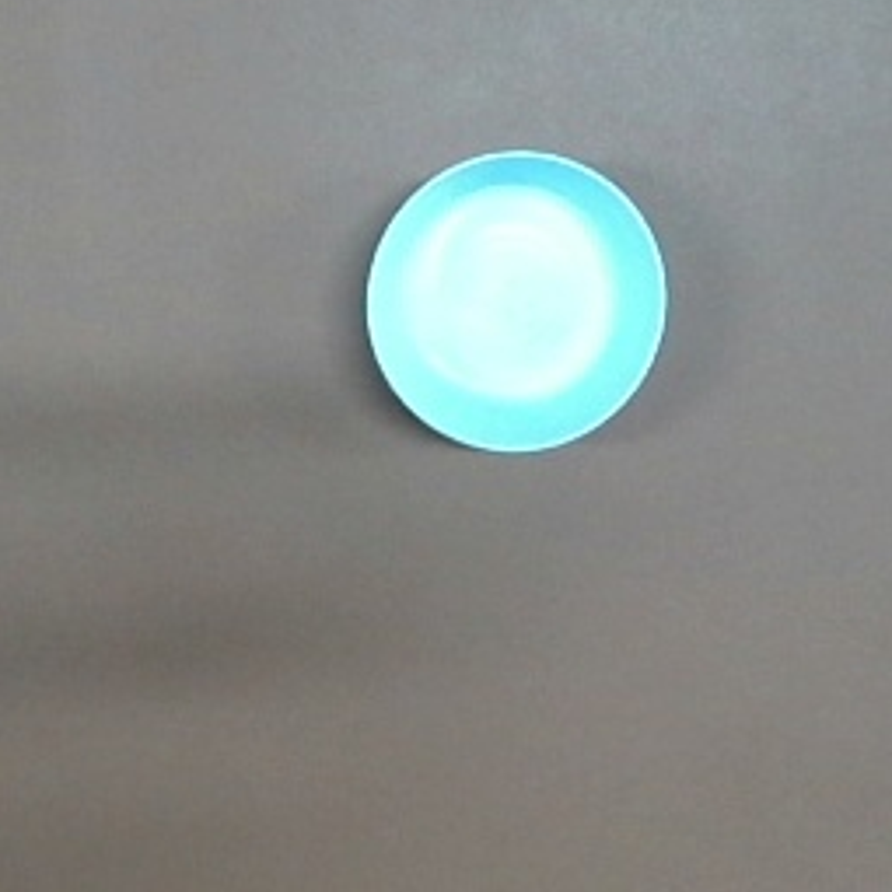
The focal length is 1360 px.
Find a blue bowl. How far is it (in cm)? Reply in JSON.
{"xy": [519, 267], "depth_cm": 57.9}
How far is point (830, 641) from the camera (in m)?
0.618
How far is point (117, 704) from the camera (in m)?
0.643
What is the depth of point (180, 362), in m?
0.602
